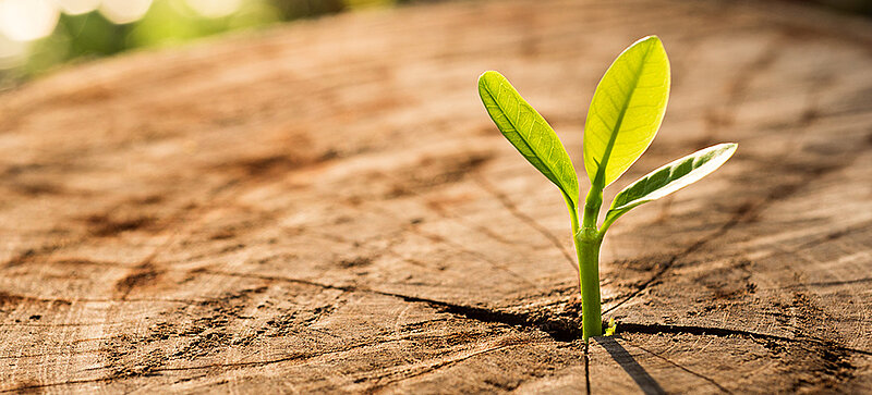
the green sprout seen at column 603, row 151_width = 6.9 cm
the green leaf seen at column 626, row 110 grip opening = 1.7 cm
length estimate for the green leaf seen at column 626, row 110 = 3.8 cm
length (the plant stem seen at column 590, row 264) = 3.7 cm
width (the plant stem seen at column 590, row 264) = 0.5 cm
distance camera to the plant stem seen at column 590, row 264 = 23.3 cm
